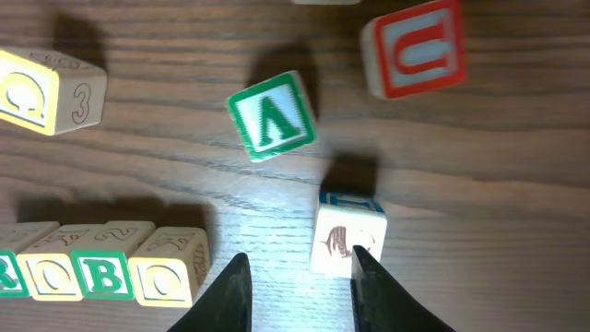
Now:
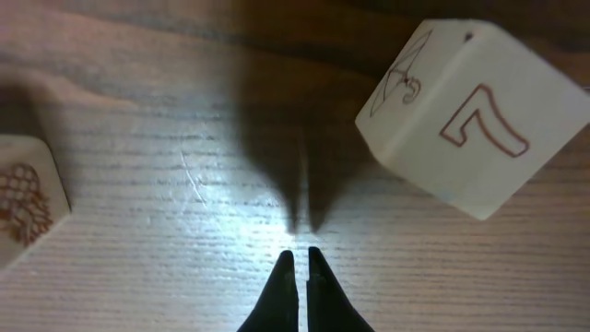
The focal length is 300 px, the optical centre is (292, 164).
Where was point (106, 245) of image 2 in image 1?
hidden
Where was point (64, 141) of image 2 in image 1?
[214, 229]
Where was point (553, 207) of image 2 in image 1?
[495, 262]
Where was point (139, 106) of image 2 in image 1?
[256, 212]
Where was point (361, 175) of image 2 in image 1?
hidden
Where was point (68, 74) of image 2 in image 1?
[223, 198]
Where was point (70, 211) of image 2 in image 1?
[210, 267]
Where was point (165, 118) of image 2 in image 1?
[269, 218]
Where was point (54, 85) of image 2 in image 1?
[215, 203]
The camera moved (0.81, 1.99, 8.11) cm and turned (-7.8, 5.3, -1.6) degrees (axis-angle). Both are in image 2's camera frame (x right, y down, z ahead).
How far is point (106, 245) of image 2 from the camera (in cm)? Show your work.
Same point in image 1: hidden, so can't triangulate
Depth ≈ 10.8 cm
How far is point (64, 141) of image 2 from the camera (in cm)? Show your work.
Same point in image 1: (214, 229)
Lens distortion: small
With the camera's turn undone = (214, 229) rotated by (7.8, -5.3, 1.6) degrees = (184, 186)
Disparity in x = 184 - 64 = 120 px
Pixels from centre = 184 - 292 = -108 px
Depth = (focal length * move right - pixels from centre * move ahead) / disparity = (300 * 0.81 - (-108) * 8.11) / 120 = (243 - (-875.88)) / 120 = 1118.88 / 120 = 9.3 cm
